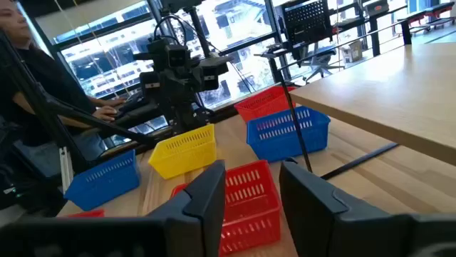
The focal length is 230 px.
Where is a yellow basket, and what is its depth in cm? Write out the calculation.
Location: (184, 153)
Edge pixels: (151, 164), (215, 142)
Size in pixels = sqrt((215 - 151)**2 + (164 - 142)**2) = 68 px
Physical size ~ 14.7 cm
Distance = focal length * physical size / size in pixels = 230 * 14.7 / 68 = 49.7 cm
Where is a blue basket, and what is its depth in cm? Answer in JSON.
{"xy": [110, 179], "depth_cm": 50.3}
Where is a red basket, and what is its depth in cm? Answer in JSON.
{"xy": [251, 229], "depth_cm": 27.0}
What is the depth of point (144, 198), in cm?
47.4
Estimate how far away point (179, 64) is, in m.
0.559
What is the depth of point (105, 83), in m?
3.024
